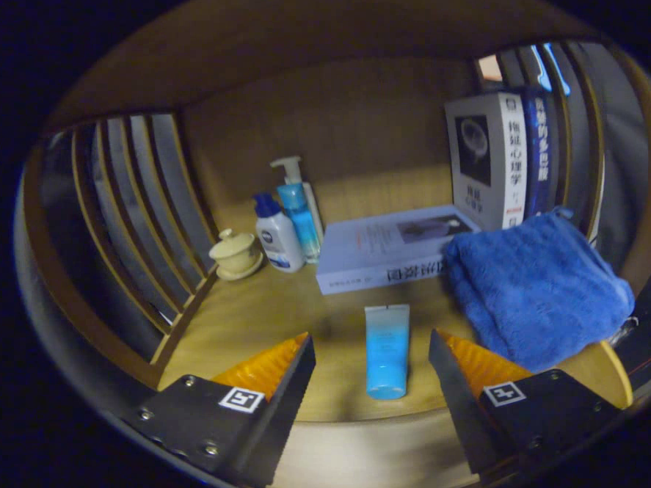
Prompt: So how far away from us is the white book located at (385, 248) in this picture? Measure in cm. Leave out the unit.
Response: 30.2

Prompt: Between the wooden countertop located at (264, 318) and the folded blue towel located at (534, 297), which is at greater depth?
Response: wooden countertop

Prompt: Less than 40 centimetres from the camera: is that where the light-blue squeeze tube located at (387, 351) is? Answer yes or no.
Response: Yes

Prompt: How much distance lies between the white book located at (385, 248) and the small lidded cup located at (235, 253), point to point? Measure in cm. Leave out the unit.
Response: 21.9

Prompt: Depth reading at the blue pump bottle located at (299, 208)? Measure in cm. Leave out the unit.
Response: 33.2

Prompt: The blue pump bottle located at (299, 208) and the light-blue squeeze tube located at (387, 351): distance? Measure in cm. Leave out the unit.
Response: 24.1

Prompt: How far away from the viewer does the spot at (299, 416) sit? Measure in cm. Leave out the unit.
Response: 15.0

